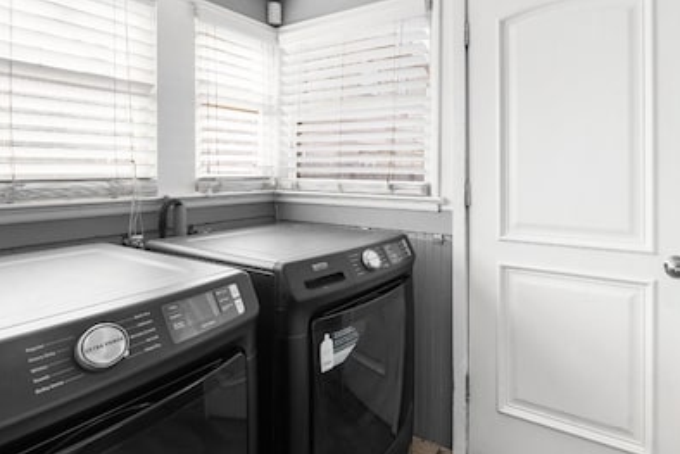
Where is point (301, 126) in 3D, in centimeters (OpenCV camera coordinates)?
(-20, -56, 256)

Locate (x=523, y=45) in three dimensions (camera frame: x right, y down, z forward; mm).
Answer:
(751, -738, 1750)

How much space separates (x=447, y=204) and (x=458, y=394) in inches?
33.1

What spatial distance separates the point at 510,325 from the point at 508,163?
68 centimetres

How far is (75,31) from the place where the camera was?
1811mm

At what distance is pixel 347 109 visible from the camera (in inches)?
91.8

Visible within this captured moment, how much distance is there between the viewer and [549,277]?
1785 millimetres

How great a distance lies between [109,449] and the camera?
3.02ft

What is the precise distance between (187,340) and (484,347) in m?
1.36

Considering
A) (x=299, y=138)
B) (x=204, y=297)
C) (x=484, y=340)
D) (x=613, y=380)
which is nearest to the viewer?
(x=204, y=297)

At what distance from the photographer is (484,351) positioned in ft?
6.50

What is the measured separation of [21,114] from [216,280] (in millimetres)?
1084

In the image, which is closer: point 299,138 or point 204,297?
point 204,297

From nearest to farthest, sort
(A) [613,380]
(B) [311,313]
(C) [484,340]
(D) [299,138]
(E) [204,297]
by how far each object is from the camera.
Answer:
(E) [204,297] < (B) [311,313] < (A) [613,380] < (C) [484,340] < (D) [299,138]

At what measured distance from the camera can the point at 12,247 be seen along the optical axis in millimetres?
1738

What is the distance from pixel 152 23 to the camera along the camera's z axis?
80.4 inches

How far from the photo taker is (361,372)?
5.24 feet

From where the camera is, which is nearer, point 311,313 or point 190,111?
point 311,313

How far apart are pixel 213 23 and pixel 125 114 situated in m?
0.64

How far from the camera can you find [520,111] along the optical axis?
1.79m

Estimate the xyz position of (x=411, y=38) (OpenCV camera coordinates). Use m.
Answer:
(0.34, -0.89, 2.08)

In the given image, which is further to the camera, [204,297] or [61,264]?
[61,264]

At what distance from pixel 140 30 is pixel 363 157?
43.5 inches
